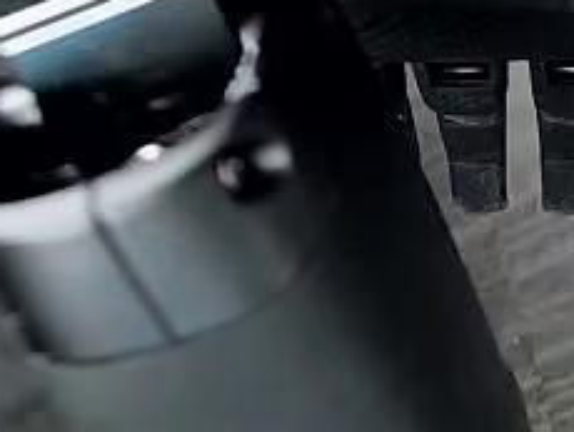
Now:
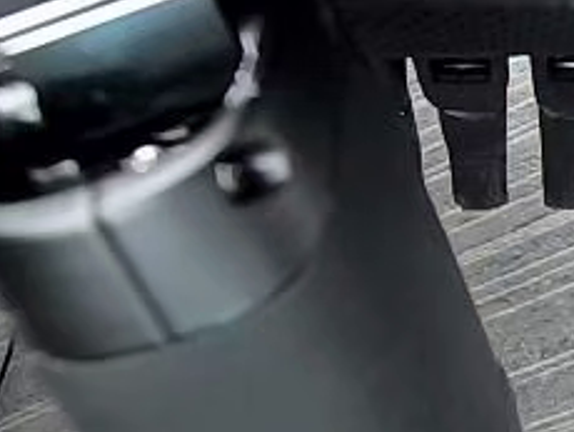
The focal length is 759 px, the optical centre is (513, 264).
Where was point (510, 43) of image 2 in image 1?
on the gripper
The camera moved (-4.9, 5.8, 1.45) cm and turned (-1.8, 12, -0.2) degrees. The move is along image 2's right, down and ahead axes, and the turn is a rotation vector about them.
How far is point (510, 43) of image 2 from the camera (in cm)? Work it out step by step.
Match in image 1: it moves with the camera, so can't triangulate
Depth by eye ~ 10.0 cm
